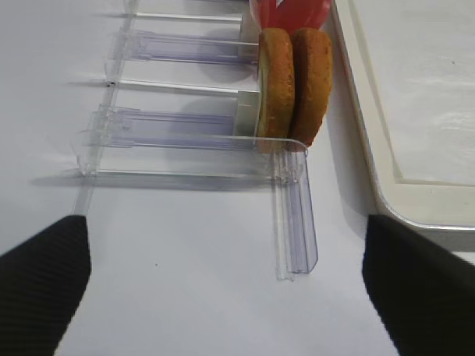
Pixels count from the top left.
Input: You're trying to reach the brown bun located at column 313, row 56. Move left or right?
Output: Right
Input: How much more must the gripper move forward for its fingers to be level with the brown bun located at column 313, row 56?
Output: 0.166 meters
